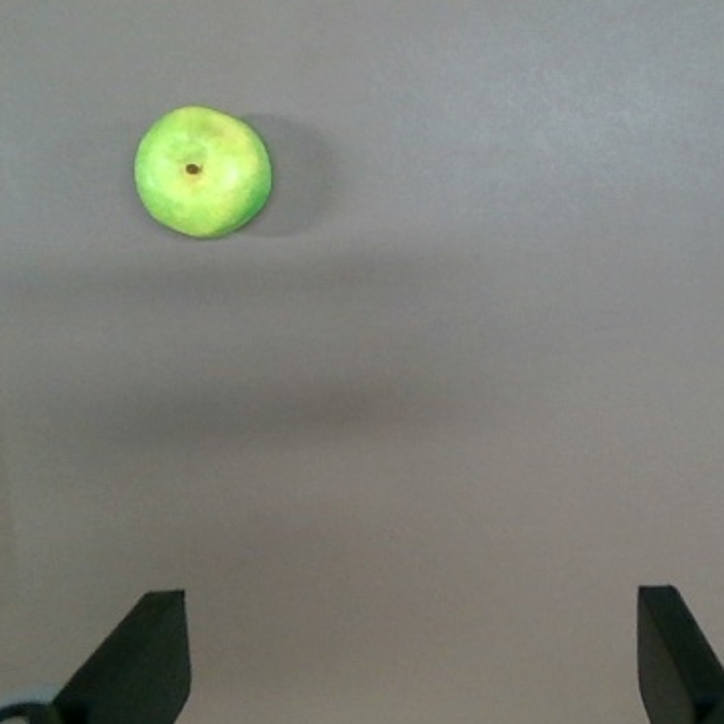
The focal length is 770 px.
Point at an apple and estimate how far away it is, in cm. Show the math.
Location: (202, 163)
Endpoints: (135, 172), (270, 172)
Size in pixels = 270 − 135 = 135 px
True size ≈ 7.9 cm
Distance = focal length × true size / size in pixels = 770 × 7.9 / 135 = 45.1 cm
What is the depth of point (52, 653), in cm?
58.5
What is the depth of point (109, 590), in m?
0.58
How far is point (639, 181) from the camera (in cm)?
52.7
